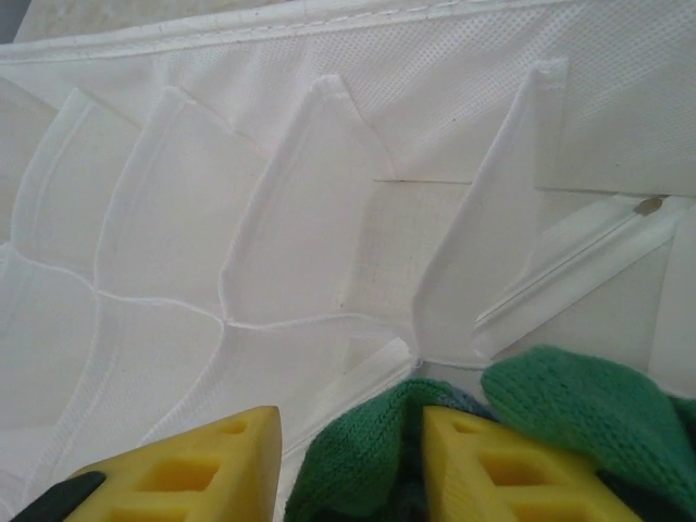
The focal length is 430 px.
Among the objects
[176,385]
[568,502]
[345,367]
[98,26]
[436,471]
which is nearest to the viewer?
[568,502]

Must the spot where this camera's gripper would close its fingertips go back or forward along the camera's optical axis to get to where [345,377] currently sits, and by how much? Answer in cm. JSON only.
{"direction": "forward", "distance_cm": 10.4}

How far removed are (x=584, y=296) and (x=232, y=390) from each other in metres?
0.166

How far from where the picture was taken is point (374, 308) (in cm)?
19.9

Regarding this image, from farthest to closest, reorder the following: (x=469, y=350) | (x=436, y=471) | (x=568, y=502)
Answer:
(x=469, y=350), (x=436, y=471), (x=568, y=502)

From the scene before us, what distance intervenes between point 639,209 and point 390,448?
0.140 metres

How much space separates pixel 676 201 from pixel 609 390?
0.396 feet

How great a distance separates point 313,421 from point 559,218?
140 millimetres

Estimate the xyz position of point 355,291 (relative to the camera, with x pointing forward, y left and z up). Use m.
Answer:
(0.205, -0.003, -0.013)

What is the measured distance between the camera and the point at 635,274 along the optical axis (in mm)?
156

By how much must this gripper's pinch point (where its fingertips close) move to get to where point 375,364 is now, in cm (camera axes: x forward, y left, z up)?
(9.9, -1.2, -0.9)

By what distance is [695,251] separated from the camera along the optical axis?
0.493 ft

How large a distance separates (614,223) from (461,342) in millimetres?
75

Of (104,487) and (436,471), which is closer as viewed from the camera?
(104,487)

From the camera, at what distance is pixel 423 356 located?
18.3 cm

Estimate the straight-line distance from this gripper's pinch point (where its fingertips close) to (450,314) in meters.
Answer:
0.100

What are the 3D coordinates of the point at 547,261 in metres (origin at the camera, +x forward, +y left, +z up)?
(0.171, -0.080, 0.002)

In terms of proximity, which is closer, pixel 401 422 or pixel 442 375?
pixel 401 422

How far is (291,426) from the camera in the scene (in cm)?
20.3

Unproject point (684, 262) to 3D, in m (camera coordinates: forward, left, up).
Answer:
(0.151, -0.120, 0.001)

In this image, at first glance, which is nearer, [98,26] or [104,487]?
[104,487]

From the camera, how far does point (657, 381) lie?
146 mm

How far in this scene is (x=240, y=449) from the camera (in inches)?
2.77

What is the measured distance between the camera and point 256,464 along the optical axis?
0.073 meters

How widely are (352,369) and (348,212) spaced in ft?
0.249

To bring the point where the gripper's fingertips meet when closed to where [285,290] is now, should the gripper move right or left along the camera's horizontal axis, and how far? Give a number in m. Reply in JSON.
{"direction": "left", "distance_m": 0.032}

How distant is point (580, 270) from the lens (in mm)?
165
